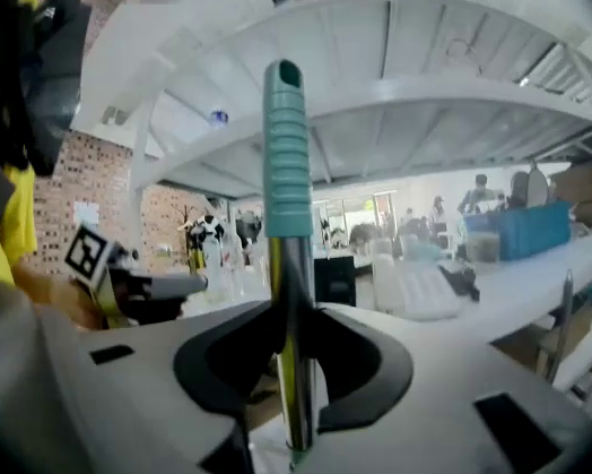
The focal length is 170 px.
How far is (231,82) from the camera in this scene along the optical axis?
536mm

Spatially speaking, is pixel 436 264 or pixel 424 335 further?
pixel 436 264

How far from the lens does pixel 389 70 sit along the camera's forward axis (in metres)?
0.486

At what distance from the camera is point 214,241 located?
0.575 m

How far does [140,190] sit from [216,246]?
0.343 meters

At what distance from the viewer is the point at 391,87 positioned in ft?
0.664

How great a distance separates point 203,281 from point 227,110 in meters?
0.916

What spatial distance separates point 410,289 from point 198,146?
54.7 cm

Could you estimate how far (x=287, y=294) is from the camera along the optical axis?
0.090 m

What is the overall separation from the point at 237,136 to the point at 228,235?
312 mm

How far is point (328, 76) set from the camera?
552 mm

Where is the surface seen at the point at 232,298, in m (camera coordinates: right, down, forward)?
(-0.189, 0.184, 0.483)

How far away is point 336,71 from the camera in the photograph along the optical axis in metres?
0.524

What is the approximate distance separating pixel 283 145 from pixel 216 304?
1.568 feet

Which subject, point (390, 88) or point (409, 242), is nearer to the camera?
point (390, 88)

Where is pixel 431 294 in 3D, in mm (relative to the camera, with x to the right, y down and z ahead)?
(253, 115, 268)

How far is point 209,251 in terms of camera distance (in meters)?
0.562

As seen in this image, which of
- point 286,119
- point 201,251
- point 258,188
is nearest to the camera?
point 286,119

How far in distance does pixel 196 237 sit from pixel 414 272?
70.0 centimetres

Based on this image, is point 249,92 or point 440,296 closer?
point 440,296

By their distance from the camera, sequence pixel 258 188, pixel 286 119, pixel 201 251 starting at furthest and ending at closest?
pixel 258 188, pixel 201 251, pixel 286 119

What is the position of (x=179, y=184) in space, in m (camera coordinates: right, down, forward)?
(-0.478, -0.201, 0.591)

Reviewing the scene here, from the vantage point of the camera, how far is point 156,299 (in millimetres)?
176
